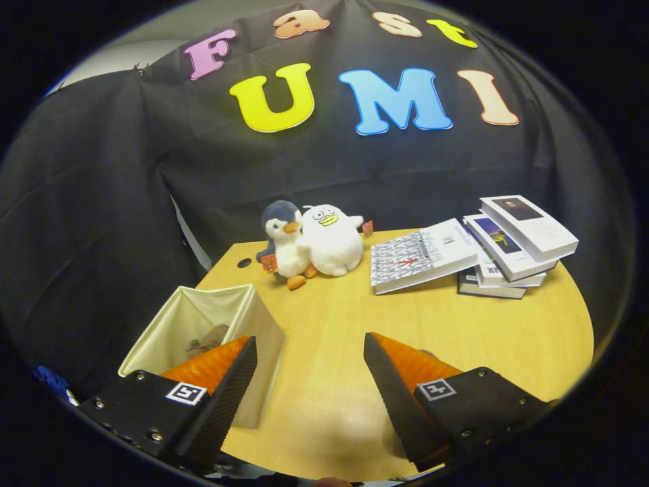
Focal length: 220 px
Locate the penguin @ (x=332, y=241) first; is the storage box @ (x=197, y=310) on its left or right side in the image?
a: right
b: left
Answer: b
The book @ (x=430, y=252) is the destination. Which way should the storage box @ (x=197, y=310) be pushed: left or right?
a: right
b: left
Answer: a
Does the penguin measure more than 70 millimeters in width?
a: No
b: Yes
Answer: b
